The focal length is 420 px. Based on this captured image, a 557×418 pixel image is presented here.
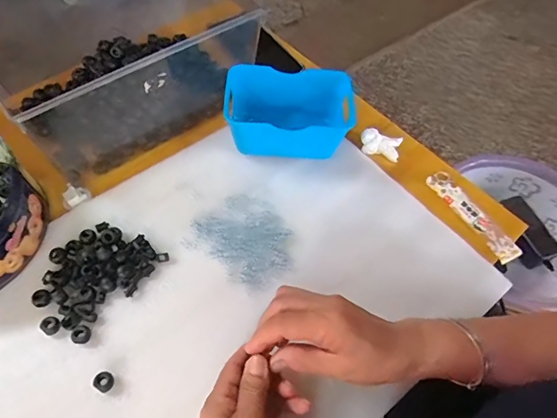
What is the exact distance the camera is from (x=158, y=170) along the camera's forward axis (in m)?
0.516

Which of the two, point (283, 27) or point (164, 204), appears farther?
point (283, 27)

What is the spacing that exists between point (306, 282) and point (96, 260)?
221 millimetres

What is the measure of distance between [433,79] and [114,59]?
1.044 meters

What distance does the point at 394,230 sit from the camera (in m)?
0.502

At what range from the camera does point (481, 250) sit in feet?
1.638

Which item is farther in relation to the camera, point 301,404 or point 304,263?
point 304,263

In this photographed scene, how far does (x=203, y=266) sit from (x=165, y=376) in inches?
4.56

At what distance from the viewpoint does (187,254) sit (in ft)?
1.515

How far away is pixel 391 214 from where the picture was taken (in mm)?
510

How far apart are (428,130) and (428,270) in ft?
2.842

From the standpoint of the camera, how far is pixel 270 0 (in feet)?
5.164

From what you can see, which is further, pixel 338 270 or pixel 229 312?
pixel 338 270

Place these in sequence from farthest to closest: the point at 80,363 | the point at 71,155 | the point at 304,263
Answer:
1. the point at 71,155
2. the point at 304,263
3. the point at 80,363

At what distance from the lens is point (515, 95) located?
132.8 cm

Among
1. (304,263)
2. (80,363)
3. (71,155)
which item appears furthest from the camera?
(71,155)

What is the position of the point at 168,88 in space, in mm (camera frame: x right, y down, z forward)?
(-149, -163, 565)

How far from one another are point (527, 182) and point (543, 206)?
2.24 inches

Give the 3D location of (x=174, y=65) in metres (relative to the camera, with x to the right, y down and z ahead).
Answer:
(-0.141, -0.195, 0.567)

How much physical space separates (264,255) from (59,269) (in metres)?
0.217

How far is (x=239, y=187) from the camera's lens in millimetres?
510

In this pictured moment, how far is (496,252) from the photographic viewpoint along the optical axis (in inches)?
19.55

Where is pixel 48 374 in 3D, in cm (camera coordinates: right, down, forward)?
(-21.8, 15.6, 39.1)
